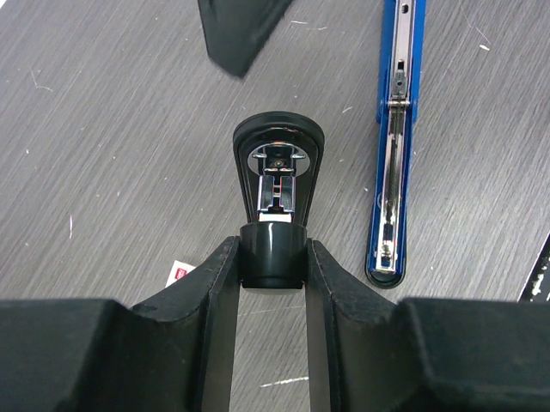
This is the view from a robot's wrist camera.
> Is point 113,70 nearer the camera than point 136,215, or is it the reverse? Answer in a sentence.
Point 136,215 is in front.
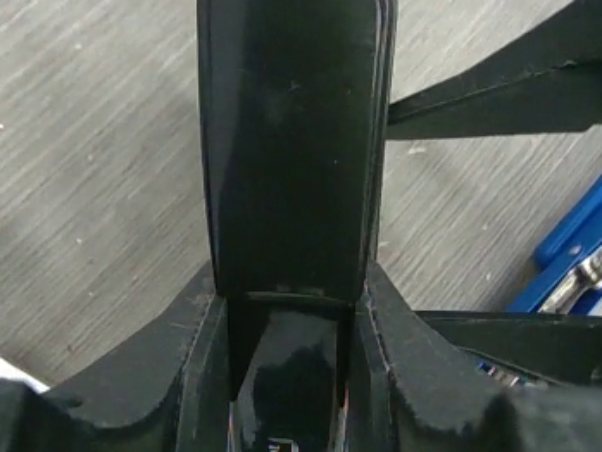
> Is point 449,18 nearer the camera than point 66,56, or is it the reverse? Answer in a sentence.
Point 66,56 is in front.
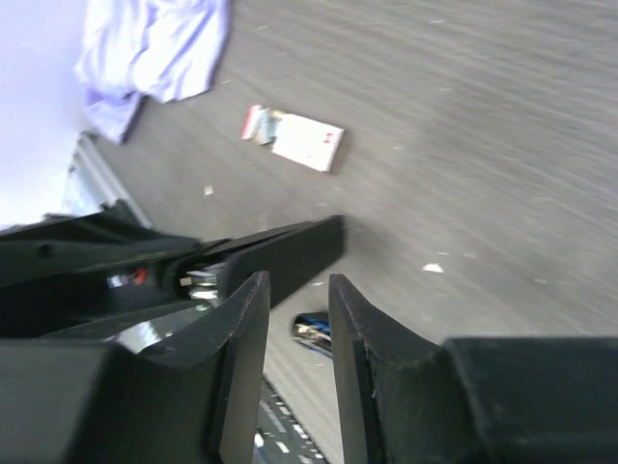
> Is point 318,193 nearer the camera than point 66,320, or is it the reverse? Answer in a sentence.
Point 66,320 is in front.
